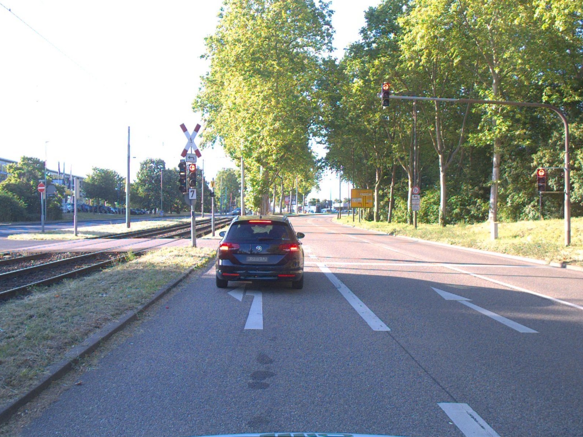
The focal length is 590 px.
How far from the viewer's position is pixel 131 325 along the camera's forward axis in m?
7.84

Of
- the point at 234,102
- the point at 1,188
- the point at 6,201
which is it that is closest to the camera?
the point at 234,102

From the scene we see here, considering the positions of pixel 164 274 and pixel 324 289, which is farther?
pixel 164 274

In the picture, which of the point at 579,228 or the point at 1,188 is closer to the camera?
the point at 579,228

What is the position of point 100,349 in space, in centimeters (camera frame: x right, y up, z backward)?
(-208, -136, -637)

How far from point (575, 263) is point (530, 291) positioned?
6.99 metres

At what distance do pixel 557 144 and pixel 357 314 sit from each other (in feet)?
102

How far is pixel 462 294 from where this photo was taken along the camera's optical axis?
11847 mm

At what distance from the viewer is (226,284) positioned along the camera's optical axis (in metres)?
11.3

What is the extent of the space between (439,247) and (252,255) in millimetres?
18489

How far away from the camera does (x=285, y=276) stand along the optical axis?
11.2 meters

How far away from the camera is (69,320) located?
7.39 meters

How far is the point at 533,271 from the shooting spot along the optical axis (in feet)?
54.8

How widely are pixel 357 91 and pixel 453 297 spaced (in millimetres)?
43867

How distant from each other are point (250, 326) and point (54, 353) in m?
2.89

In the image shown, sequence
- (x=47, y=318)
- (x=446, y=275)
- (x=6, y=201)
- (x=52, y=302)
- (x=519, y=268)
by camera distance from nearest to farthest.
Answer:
(x=47, y=318), (x=52, y=302), (x=446, y=275), (x=519, y=268), (x=6, y=201)

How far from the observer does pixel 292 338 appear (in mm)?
7348

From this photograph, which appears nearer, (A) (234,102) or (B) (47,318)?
(B) (47,318)

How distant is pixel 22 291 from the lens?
1112 cm

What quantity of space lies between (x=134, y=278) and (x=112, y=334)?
556cm

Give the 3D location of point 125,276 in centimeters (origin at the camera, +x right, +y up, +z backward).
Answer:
(-361, -121, -1272)

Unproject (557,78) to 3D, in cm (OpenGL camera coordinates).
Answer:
(1558, 783, -3488)

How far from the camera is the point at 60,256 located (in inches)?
836
